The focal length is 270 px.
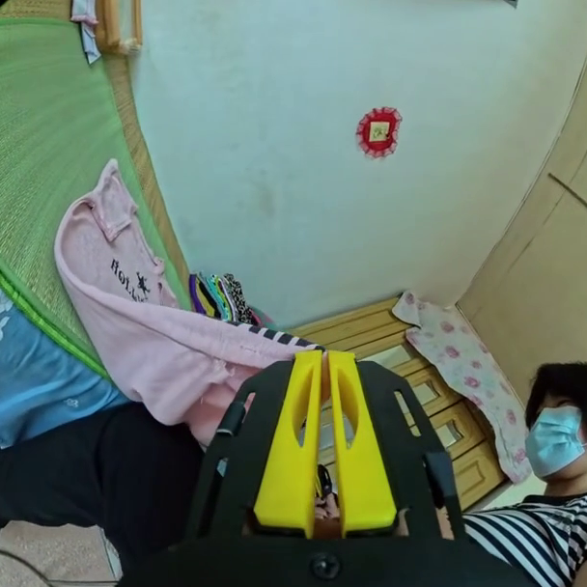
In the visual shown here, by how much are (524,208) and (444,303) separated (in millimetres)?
1631

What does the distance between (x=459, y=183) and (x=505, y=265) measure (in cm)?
147.8

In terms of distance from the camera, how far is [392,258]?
227.8 cm

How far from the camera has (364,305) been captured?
2685 millimetres

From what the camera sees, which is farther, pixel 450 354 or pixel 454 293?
pixel 454 293

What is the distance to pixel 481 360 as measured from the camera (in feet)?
7.104

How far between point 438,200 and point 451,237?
0.593 metres

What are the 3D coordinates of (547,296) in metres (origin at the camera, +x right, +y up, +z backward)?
(2.656, 0.145, -2.108)

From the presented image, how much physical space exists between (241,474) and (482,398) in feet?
8.124

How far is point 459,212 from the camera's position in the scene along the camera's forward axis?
2.109 meters

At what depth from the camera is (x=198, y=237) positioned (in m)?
1.482

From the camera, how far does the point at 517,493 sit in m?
1.314

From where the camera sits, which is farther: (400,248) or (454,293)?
(454,293)

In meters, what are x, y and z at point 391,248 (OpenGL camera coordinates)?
(0.793, 0.395, -2.176)

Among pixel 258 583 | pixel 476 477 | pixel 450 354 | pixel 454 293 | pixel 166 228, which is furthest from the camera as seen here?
pixel 454 293

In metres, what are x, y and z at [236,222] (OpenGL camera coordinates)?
(-0.320, 0.400, -1.514)

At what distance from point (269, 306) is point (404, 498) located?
211.8 centimetres

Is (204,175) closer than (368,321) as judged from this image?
Yes

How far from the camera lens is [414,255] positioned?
2.361 m

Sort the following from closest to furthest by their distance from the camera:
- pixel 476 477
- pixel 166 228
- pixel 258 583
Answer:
1. pixel 258 583
2. pixel 166 228
3. pixel 476 477

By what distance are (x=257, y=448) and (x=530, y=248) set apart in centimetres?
340.5

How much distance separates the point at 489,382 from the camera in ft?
6.372

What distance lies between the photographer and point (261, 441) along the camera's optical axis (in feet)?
0.238
